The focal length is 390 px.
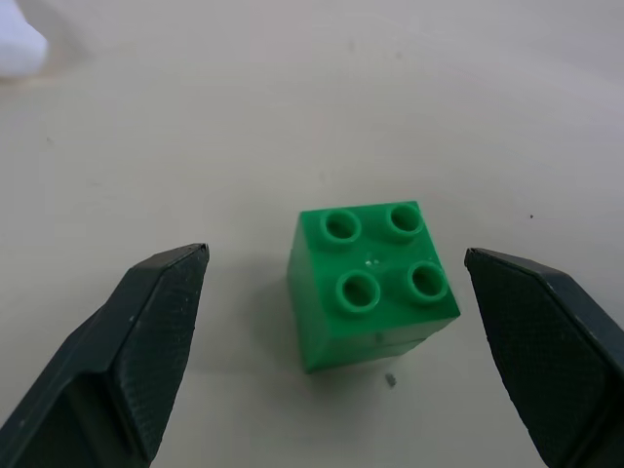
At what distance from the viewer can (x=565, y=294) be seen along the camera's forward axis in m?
0.07

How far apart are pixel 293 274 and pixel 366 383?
0.124 ft

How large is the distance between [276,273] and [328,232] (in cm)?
3.2

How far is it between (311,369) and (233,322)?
2.6 centimetres

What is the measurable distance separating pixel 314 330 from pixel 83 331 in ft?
0.17

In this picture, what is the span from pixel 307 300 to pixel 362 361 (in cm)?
2.8

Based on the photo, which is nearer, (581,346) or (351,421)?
(581,346)

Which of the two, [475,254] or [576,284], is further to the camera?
[475,254]

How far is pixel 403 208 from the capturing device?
10.1 cm

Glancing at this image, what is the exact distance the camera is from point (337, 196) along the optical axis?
141mm

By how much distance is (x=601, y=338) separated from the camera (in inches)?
2.36

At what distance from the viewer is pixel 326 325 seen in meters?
0.09

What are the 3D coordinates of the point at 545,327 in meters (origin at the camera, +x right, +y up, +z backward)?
(0.043, -0.017, -0.069)

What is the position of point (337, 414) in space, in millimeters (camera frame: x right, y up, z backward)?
(7, -49, -104)

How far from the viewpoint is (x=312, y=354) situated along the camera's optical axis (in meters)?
0.10

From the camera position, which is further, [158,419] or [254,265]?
[254,265]

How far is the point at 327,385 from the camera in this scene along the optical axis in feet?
0.36

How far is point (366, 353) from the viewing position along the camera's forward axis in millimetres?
105

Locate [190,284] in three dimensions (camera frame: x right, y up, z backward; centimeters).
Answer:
(-2.7, -1.1, -8.7)

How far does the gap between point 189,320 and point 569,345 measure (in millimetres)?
73

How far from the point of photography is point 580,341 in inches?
2.43
